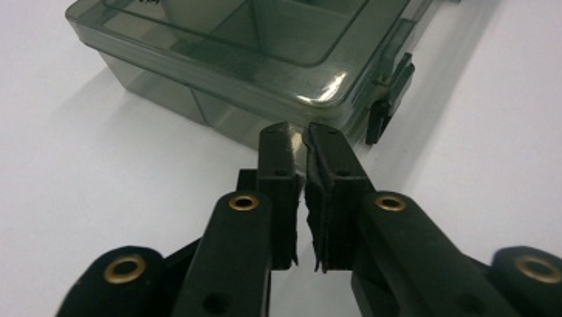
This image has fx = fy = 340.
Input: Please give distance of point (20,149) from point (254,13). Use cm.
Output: Roughly 13.6 centimeters
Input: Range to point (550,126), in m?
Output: Roughly 0.144 meters
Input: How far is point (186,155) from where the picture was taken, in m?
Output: Roughly 0.154 meters
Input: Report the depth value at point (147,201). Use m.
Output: Roughly 0.142 meters
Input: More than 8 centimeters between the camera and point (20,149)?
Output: Yes
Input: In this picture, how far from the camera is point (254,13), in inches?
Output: Roughly 5.4 inches
